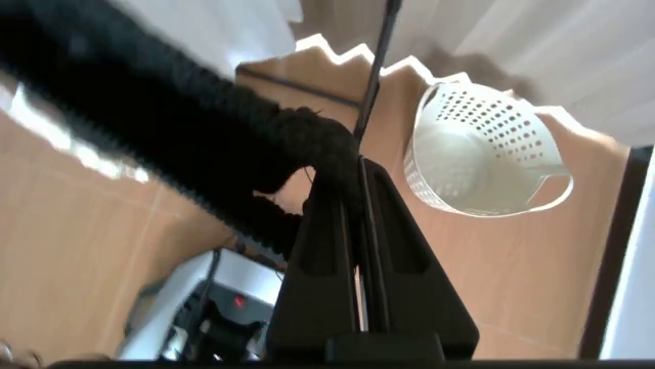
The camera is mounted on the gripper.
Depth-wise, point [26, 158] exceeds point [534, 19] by 1.6 ft.
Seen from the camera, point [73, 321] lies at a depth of 4.1 ft.
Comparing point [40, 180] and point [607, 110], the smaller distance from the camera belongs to point [607, 110].
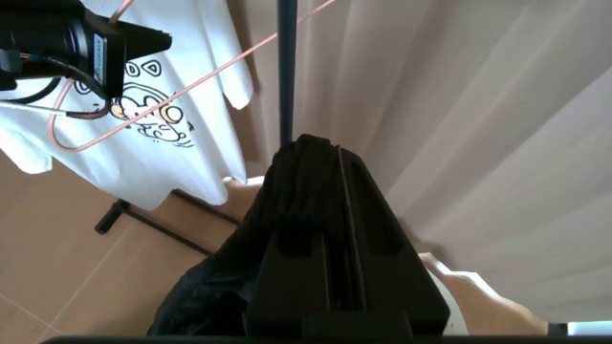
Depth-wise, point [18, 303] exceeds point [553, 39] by 2.2 ft.
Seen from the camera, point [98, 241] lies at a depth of 4.1 ft.
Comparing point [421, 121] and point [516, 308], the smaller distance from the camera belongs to point [421, 121].
